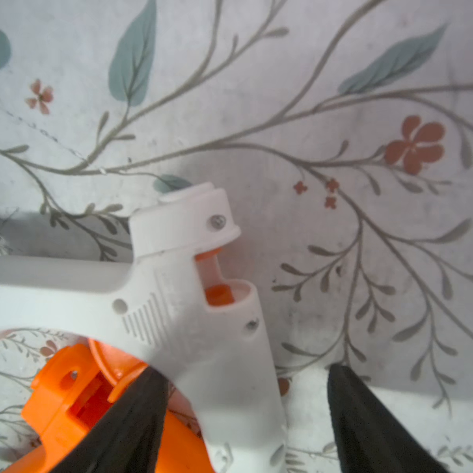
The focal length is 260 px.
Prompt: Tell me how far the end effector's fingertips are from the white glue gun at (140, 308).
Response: 4.6 cm

